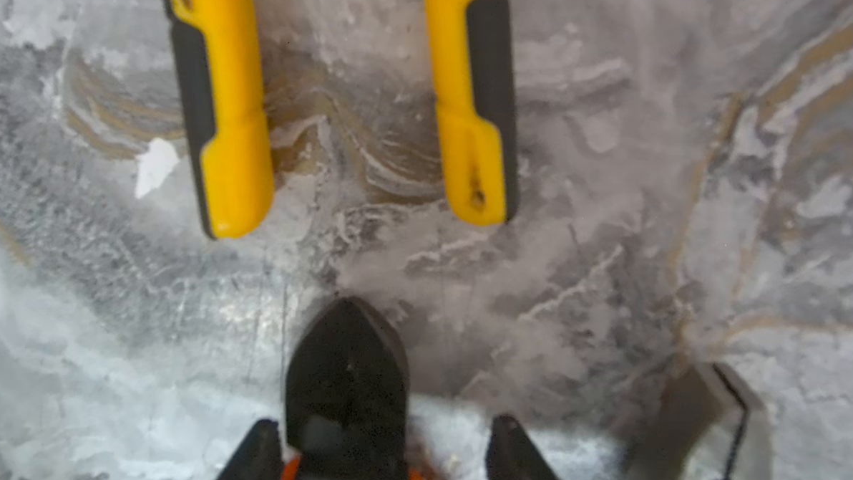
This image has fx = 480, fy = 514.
> Tell me how far the end effector's fingertips are from the orange-handled cutter at (346, 381). Answer in millimeters. Just the number.
18
